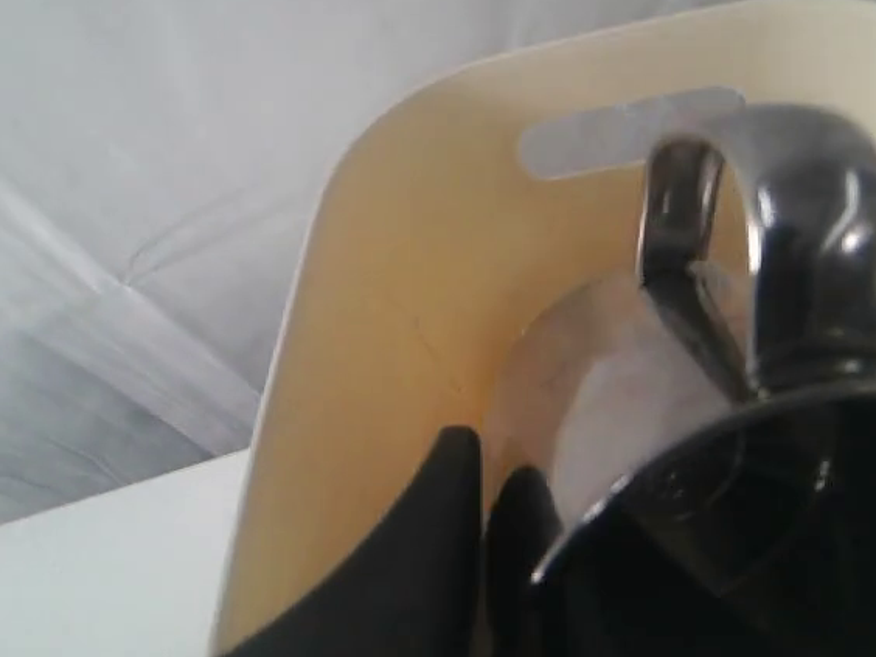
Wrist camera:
Where does the circle bin seen at (440,249) sit, left or right, with respect to the gripper?
Options: left | right
-> left
Give me the range from the camera to the circle bin seen at (440,249).
Options: 48.5 inches | 22.3 inches | 105.3 inches | 10.3 inches
-> 10.3 inches
